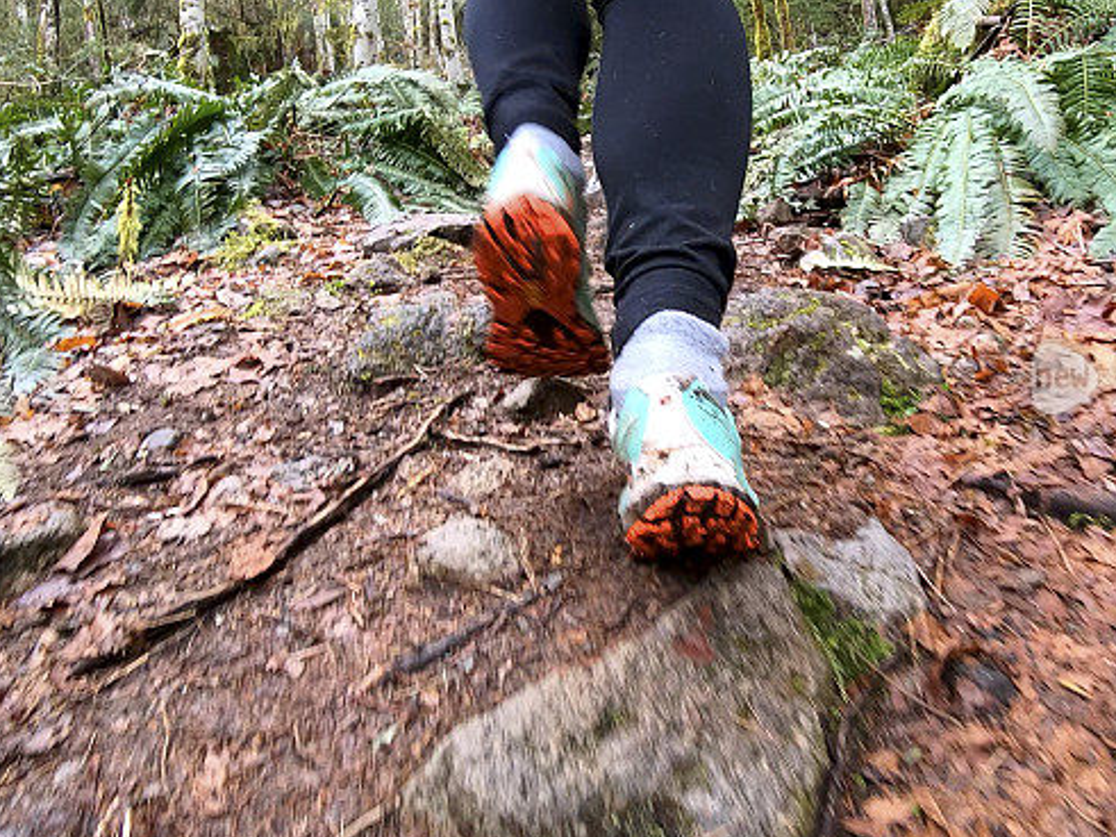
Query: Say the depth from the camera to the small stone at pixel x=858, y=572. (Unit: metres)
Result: About 0.853 m.
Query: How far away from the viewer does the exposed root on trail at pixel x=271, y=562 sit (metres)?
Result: About 0.917 m.
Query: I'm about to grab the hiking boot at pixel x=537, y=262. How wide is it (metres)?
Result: I'd say 0.088 m.
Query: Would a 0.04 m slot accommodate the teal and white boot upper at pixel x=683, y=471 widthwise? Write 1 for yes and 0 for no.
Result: 0
